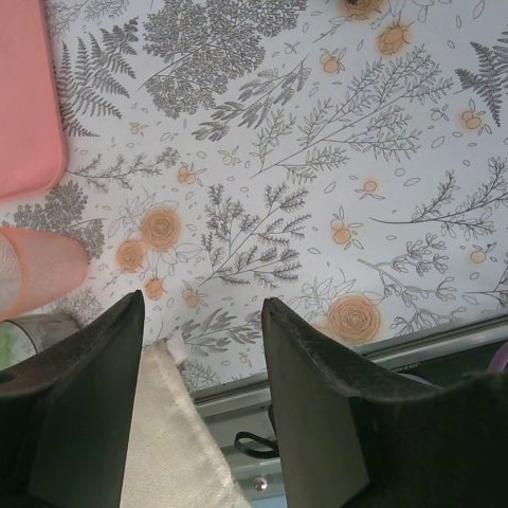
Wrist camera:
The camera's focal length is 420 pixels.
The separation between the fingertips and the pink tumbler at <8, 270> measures 22 centimeters.
